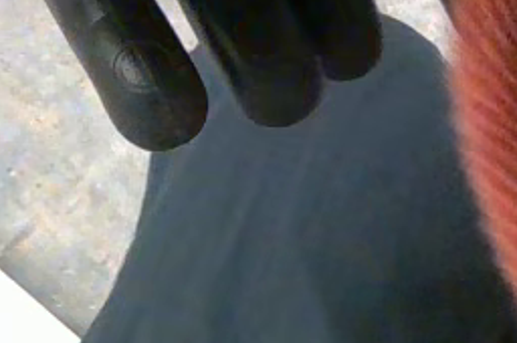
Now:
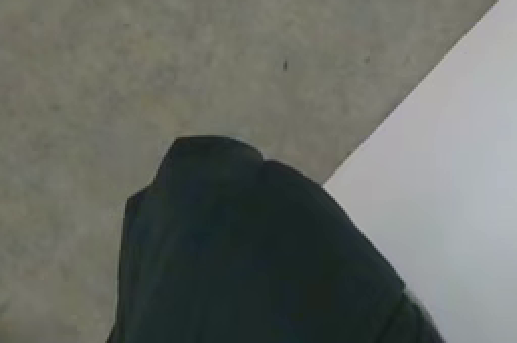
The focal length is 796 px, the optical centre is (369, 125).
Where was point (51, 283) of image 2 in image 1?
[78, 210]
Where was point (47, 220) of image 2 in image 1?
[79, 133]
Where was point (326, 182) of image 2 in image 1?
hidden
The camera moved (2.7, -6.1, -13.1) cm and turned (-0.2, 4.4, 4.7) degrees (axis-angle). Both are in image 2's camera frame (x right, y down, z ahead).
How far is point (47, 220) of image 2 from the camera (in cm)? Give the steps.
In image 1: (79, 133)
Lens distortion: small
With the camera's turn undone = (79, 133) rotated by (0.2, -4.4, -4.7) degrees = (9, 157)
Shift in y = 157 - 220 = -63 px
Pixels from centre = 157 - 125 = 32 px
Depth = (focal length * move down - pixels from centre * move ahead) / shift = (796 * (-6.1) - 32 * (-13.1)) / (-63) = (-4855.6 - (-419.2)) / (-63) = -4436.4 / (-63) = 70.4 cm
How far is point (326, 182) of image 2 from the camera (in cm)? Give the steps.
In image 1: hidden, so can't triangulate
Depth: about 72.8 cm
